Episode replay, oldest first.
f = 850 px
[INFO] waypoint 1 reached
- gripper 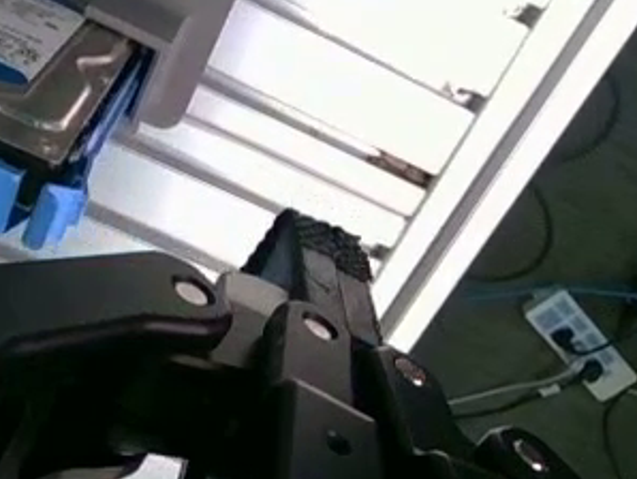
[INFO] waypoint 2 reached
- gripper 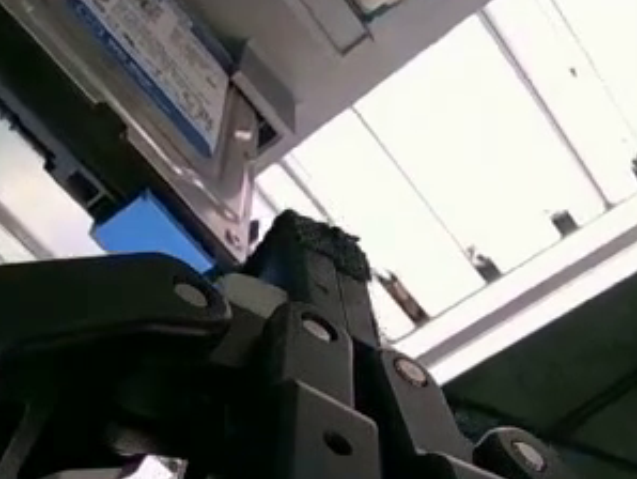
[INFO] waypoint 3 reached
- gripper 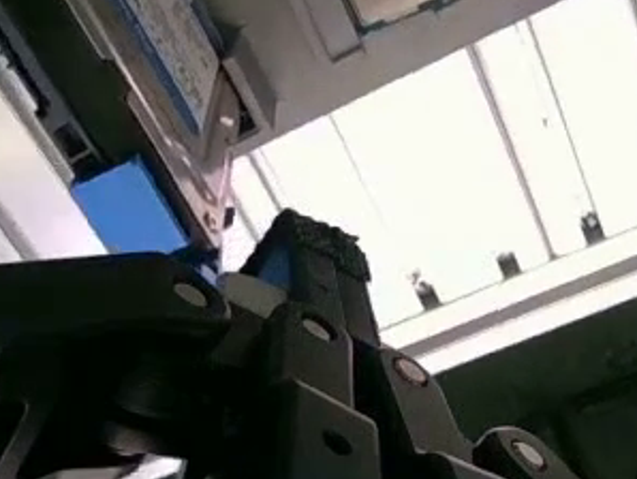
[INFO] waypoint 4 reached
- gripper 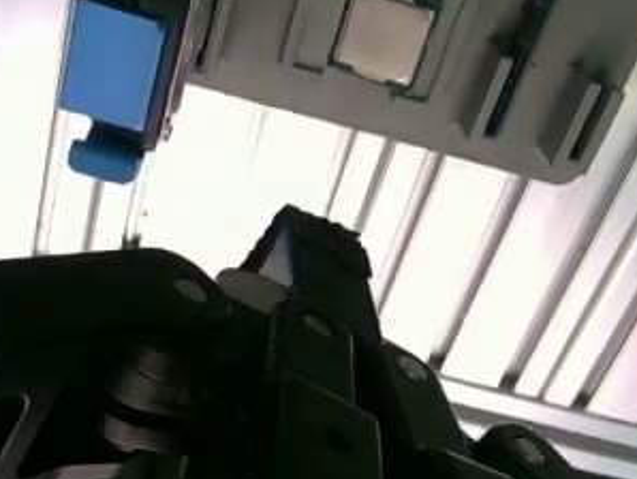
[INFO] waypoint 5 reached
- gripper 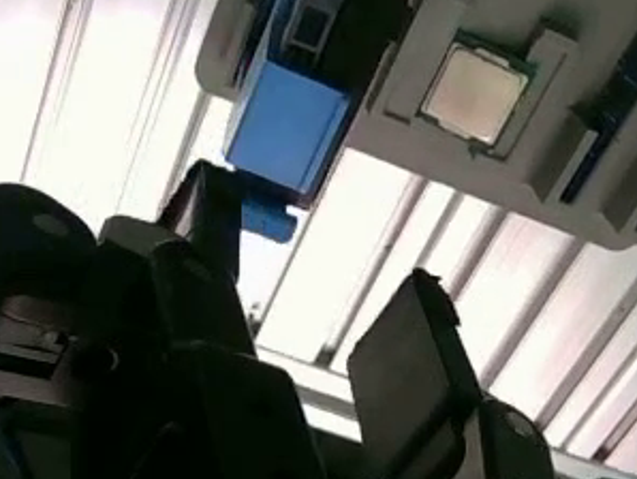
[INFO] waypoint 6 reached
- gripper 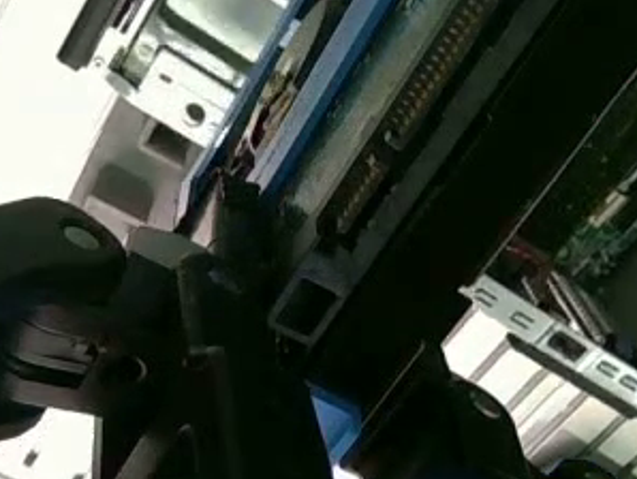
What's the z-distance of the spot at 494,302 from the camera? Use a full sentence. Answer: The z-distance from the camera to the spot at 494,302 is 39 centimetres.
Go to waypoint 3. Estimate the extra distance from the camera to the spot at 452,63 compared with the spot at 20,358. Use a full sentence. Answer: Behind the spot at 20,358, at a greater camera distance, sits the spot at 452,63, by 27 centimetres.
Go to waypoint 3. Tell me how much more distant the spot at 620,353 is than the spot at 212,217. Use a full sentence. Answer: With the spot at 212,217 set to zero depth, the spot at 620,353 sits at 120 centimetres.
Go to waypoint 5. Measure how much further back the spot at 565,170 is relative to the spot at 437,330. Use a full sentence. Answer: The depth of the spot at 565,170 exceeds that of the spot at 437,330 by 21 centimetres.
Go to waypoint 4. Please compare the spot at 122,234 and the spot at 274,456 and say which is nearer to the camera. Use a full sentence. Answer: For the spot at 122,234 versus the spot at 274,456, closer to the camera is the spot at 274,456.
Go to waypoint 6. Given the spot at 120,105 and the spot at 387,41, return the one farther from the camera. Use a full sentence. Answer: Of the spot at 120,105 and the spot at 387,41, the one with the larger depth is the spot at 120,105.
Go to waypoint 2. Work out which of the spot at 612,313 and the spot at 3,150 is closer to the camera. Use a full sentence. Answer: Weighing the spot at 612,313 against the spot at 3,150 for camera distance, the nearer is the spot at 3,150.
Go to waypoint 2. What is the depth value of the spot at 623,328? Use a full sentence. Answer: Along the camera's viewing axis, the spot at 623,328 is 141 centimetres out.
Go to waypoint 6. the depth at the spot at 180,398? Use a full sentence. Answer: Judging by eye, the spot at 180,398 is 10 centimetres from the camera.
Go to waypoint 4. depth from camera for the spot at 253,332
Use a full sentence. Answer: The image puts the spot at 253,332 at a depth of 12 centimetres.
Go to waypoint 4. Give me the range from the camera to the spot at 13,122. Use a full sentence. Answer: The spot at 13,122 is at a depth of 37 centimetres.
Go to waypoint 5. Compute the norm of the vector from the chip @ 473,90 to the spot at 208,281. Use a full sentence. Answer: The distance of the chip @ 473,90 from the spot at 208,281 is about 25 centimetres.
